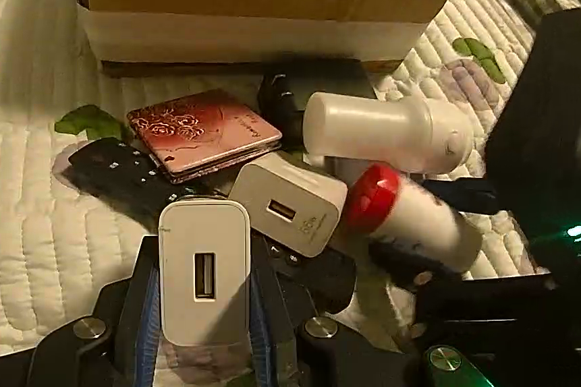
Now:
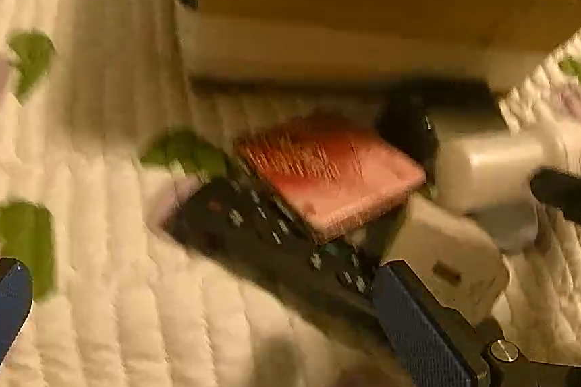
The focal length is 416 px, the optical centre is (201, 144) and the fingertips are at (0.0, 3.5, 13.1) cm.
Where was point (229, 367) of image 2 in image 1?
[103, 276]
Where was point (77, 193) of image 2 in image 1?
[5, 151]
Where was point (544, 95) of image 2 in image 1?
[434, 72]
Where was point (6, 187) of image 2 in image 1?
out of view
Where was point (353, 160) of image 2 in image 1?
[219, 123]
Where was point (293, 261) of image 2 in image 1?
[158, 199]
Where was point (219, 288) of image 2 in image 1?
[100, 218]
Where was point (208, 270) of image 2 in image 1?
[94, 205]
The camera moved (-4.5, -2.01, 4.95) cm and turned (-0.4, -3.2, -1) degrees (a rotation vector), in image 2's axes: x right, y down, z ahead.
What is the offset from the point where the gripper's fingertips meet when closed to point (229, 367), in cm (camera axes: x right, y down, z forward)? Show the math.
Same point in image 1: (103, 276)
Lens distortion: too large to triangulate
Depth ≈ 13.1 cm
Right of the camera ≈ 1.0 cm
Down from the camera ≈ 7.9 cm
Offset = (right, down, depth) - fingertips = (1.0, 7.9, 13.1) - (0.0, 3.5, 13.1) = (1.0, 4.4, 0.0) cm
Between the fingers? no
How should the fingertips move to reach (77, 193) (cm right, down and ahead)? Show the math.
Same point in image 1: (5, 151)
Lens distortion: large, but it has little effect on this depth
Corrected for the turn = (5, 151) rotated by (0.4, 3.2, 1) degrees = (33, 145)
Shift in y = 145 - 193 = -48 px
Pixels from centre = 145 - 144 = 1 px
Depth = (focal length × move down - pixels from centre × move ahead) / shift = (416 × (-2.01) - 1 × 4.95) / (-48) = (-836.16 - 4.95) / (-48) = -841.11 / (-48) = 17.5 cm
Right of the camera ≈ -5.4 cm
Down from the camera ≈ 2.1 cm
Offset = (right, down, depth) - fingertips = (-5.4, 2.1, 17.5) - (0.0, 3.5, 13.1) = (-5.4, -1.4, 4.4) cm
Between the fingers? no
